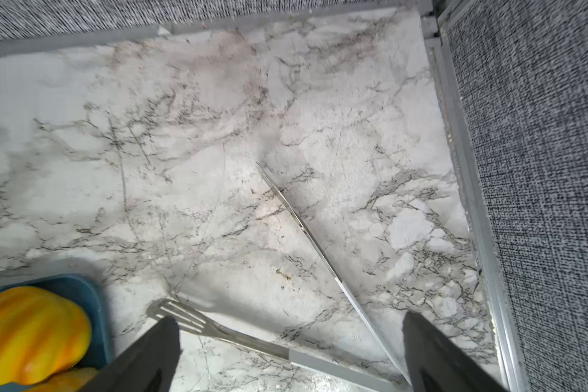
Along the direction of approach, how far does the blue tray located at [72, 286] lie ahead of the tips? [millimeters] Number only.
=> 110
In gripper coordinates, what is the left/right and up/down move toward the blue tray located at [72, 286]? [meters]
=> 0.22 to the left, 0.09 down
